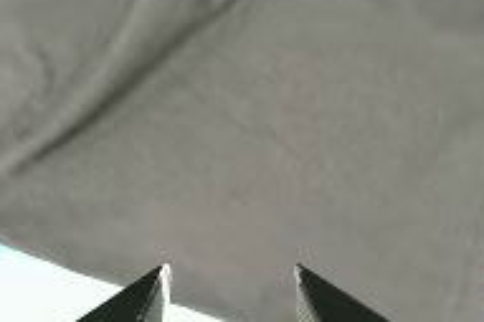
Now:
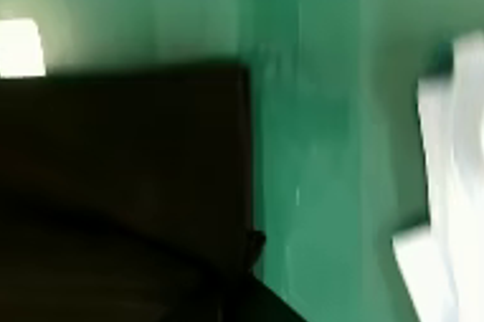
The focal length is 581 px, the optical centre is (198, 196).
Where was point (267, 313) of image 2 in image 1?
on the gripper
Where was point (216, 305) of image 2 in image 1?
on the gripper
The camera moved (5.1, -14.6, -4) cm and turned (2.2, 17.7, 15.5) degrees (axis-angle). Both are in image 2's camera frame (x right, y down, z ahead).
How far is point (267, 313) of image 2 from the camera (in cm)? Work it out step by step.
Match in image 1: it moves with the camera, so can't triangulate
Depth ≈ 13.2 cm
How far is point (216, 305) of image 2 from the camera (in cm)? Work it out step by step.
Match in image 1: it moves with the camera, so can't triangulate
Depth ≈ 13.7 cm
